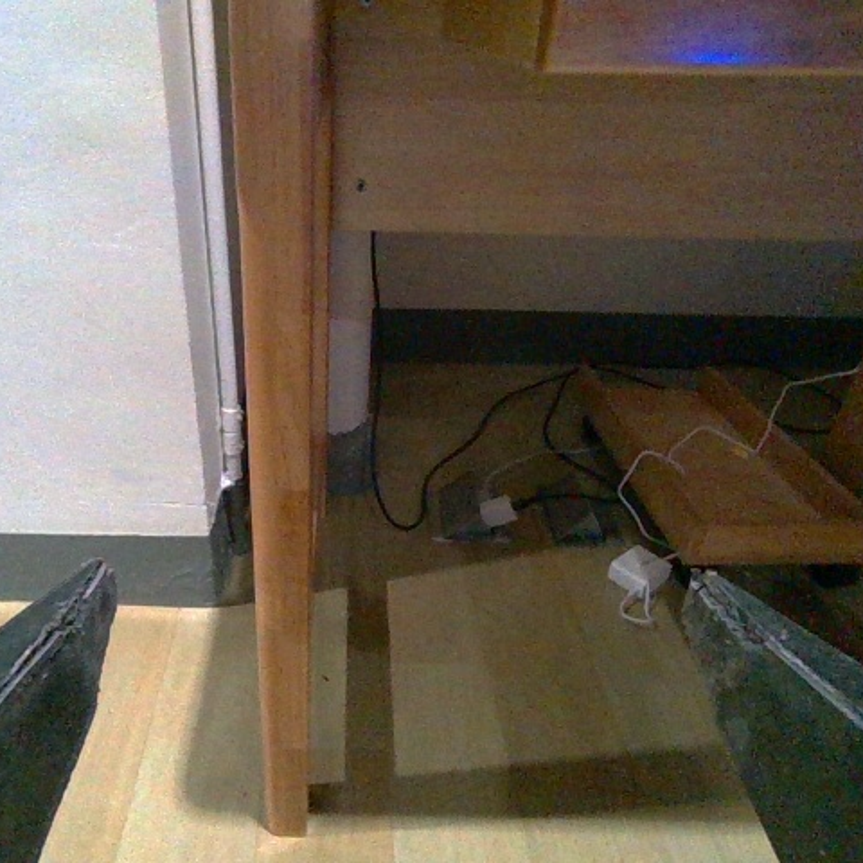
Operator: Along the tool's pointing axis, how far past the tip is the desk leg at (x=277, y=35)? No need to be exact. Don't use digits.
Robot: Two hundred eighty-six millimetres.
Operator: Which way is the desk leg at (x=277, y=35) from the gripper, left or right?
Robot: Left.
